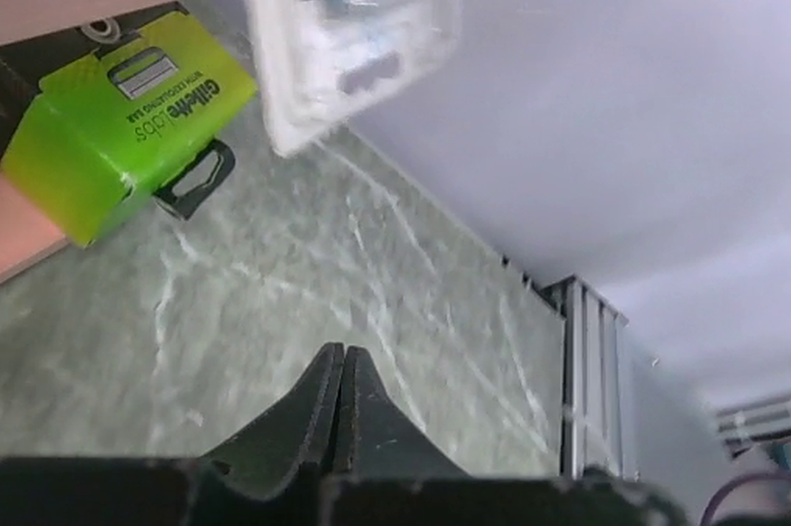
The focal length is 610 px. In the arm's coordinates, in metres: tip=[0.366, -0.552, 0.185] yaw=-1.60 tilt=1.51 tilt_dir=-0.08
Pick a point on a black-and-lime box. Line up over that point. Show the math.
Black-and-lime box: pixel (98, 115)
Going straight down, the gripper lands at: (112, 498)
Error right in the image ≈ -0.066 m
Error up in the image ≈ 0.109 m
Image right, in the arm's axes = (cos(yaw), sin(yaw)) = (cos(-1.60), sin(-1.60)) = (-0.029, -1.000)
Image up, in the arm's axes = (-sin(yaw), cos(yaw)) = (1.000, -0.029)
Move = error right × image right + error up × image up = -0.066 × (-0.029, -1.000) + 0.109 × (1.000, -0.029) = (0.111, 0.063) m
Goal = tip + move = (0.366, -0.552) + (0.111, 0.063) = (0.477, -0.489) m
Length of the move = √(0.111² + 0.063²) = 0.128 m
Lined up to begin with (within 0.02 m)? 0.128 ≥ 0.02, so no
